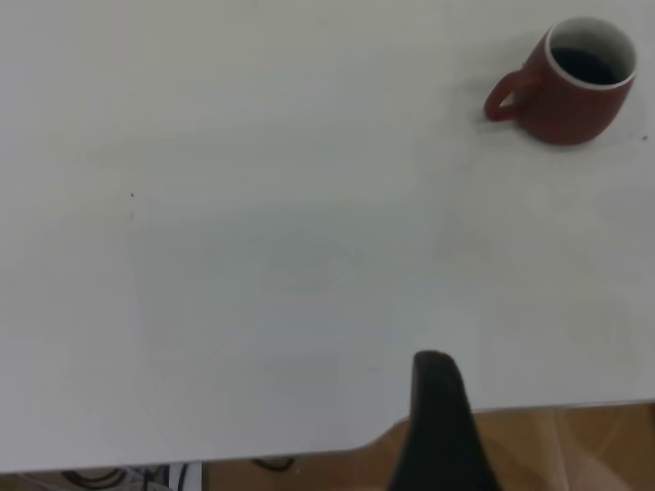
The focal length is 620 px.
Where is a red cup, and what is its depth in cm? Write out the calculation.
Pixel: (563, 107)
Endpoints: (532, 53), (607, 125)
Span in pixels = √((607 − 532)² + (125 − 53)²) = 104 px
True span ≈ 9.6 cm
Depth = focal length × true span ÷ span in pixels = 620 × 9.6 ÷ 104 = 57.2 cm
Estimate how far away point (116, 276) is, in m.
0.536
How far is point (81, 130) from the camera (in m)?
0.595
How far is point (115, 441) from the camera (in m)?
0.481
